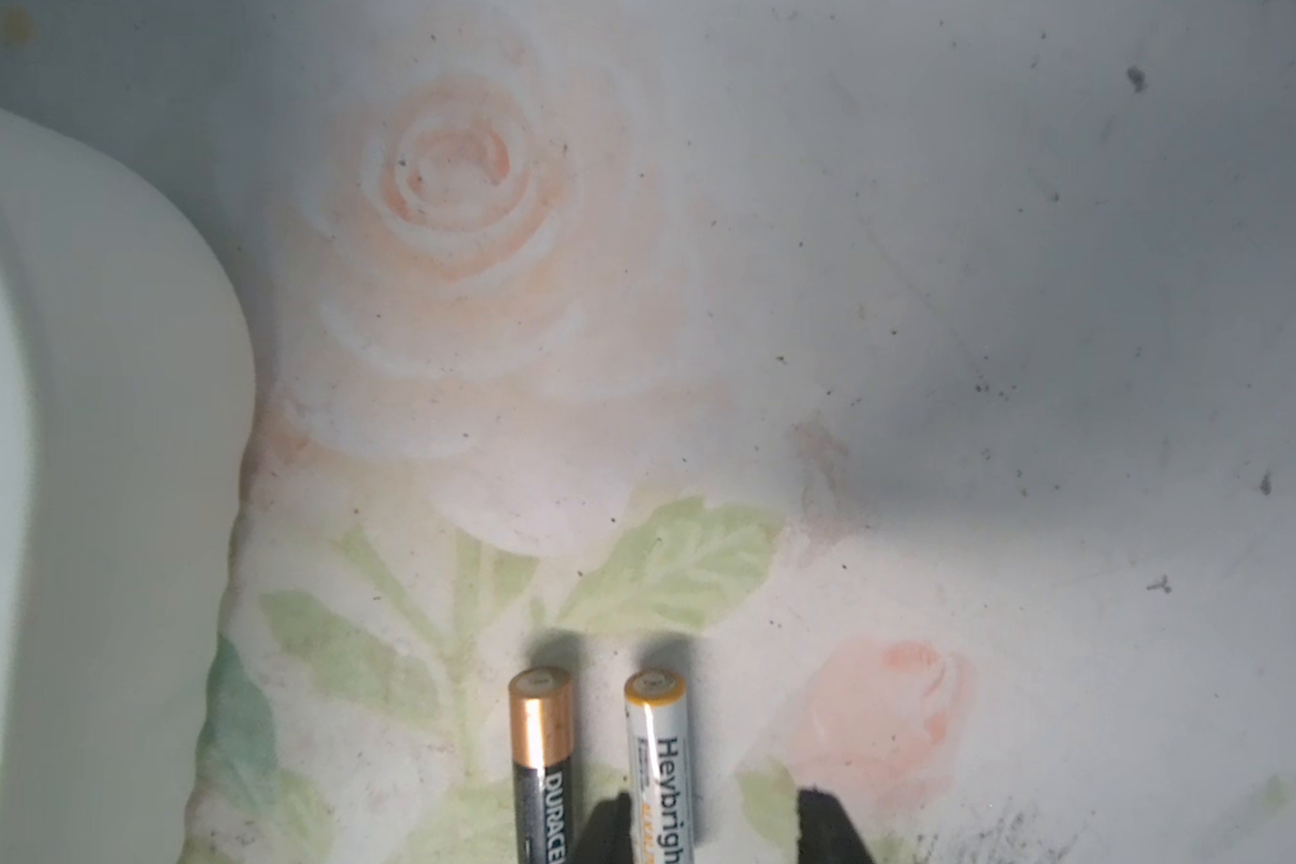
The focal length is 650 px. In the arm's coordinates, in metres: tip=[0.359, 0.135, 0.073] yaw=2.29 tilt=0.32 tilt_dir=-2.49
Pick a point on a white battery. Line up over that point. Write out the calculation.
White battery: at (655, 690)
Where the gripper would land: (692, 636)
Error right in the picture ≈ -0.008 m
Error up in the picture ≈ -0.008 m
Picture right, in the arm's axes = (cos(yaw), sin(yaw)) = (cos(2.29), sin(2.29)) = (-0.659, 0.752)
Picture up, in the arm's axes = (-sin(yaw), cos(yaw)) = (-0.752, -0.659)
Move = error right × picture right + error up × picture up = -0.008 × (-0.659, 0.752) + (-0.008) × (-0.752, -0.659) = (0.011, -0.001) m
Goal = tip + move = (0.359, 0.135) + (0.011, -0.001) = (0.370, 0.134) m
Distance to move = √(0.011² + (-0.001)²) = 0.011 m
Lined up to begin with (within 0.02 m)? 0.011 < 0.02, so yes
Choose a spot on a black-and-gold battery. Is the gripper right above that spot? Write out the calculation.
Black-and-gold battery: at (539, 686)
Where the gripper would land: (692, 636)
Error right in the picture ≈ -0.034 m
Error up in the picture ≈ -0.007 m
Picture right, in the arm's axes = (cos(yaw), sin(yaw)) = (cos(2.29), sin(2.29)) = (-0.659, 0.752)
Picture up, in the arm's axes = (-sin(yaw), cos(yaw)) = (-0.752, -0.659)
Move = error right × picture right + error up × picture up = -0.034 × (-0.659, 0.752) + (-0.007) × (-0.752, -0.659) = (0.028, -0.021) m
Goal = tip + move = (0.359, 0.135) + (0.028, -0.021) = (0.387, 0.114) m
Distance to move = √(0.028² + (-0.021)²) = 0.035 m
Lined up (within 0.02 m)? 0.035 ≥ 0.02, so no
